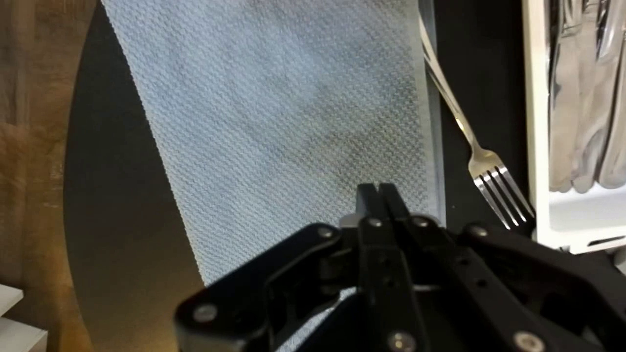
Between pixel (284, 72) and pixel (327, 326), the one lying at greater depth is pixel (284, 72).
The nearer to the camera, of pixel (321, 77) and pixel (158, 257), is pixel (321, 77).
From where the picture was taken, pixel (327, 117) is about 26.1 cm away.
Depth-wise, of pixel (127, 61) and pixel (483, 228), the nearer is pixel (483, 228).
